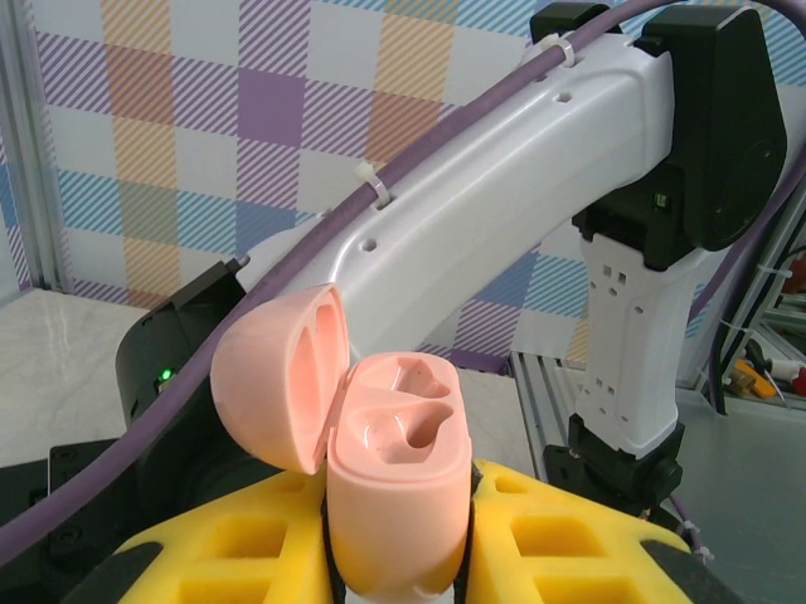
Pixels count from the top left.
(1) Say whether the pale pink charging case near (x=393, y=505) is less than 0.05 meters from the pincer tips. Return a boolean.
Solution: True
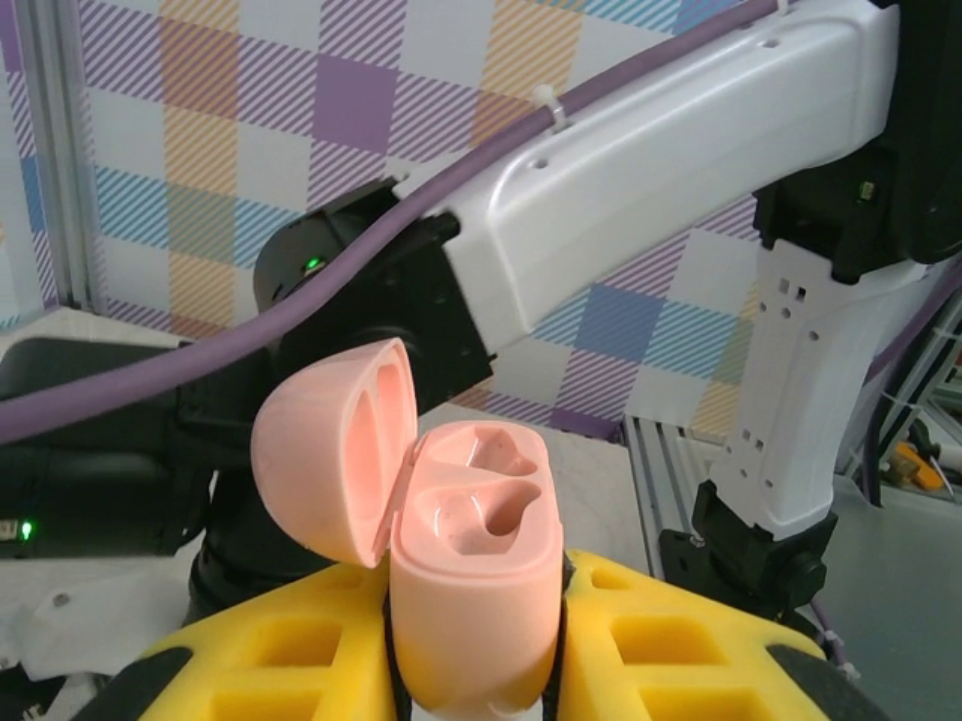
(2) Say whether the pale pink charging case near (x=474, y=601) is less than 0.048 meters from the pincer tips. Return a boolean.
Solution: True
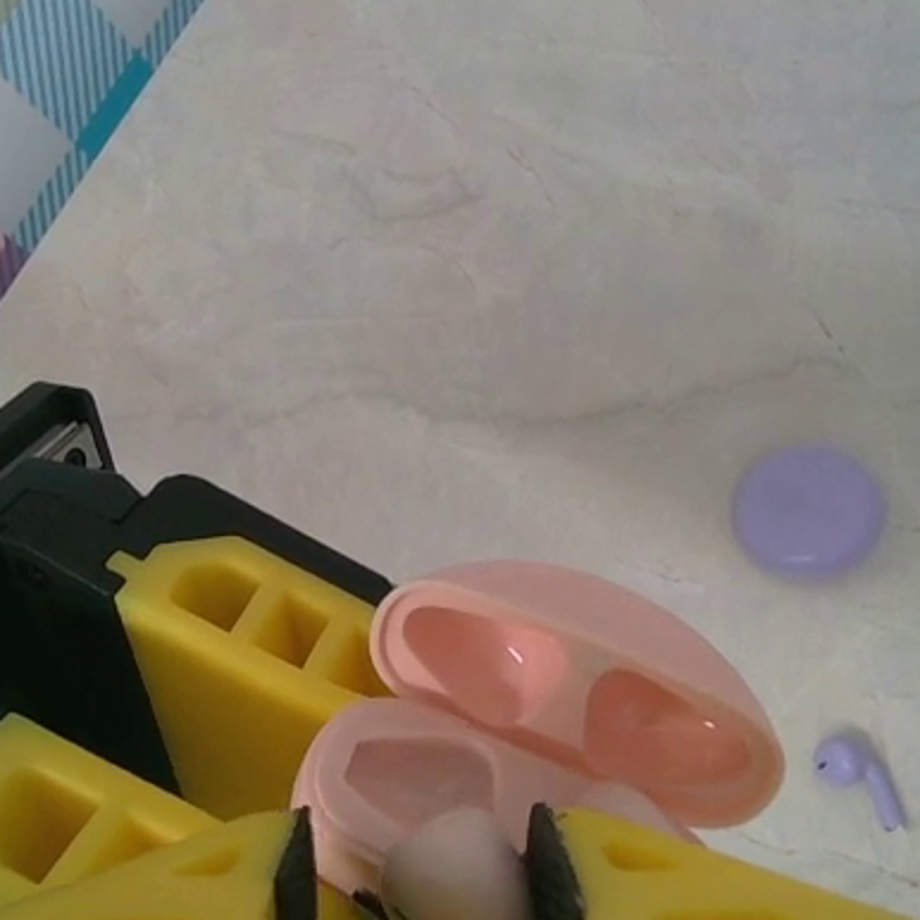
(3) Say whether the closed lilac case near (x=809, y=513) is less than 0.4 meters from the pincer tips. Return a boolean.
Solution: True
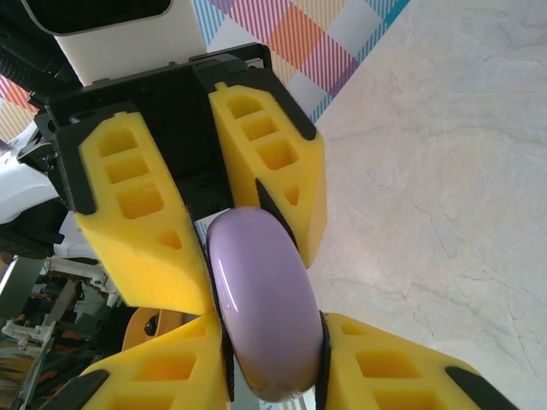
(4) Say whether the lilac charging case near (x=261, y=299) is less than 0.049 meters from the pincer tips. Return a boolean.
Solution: True
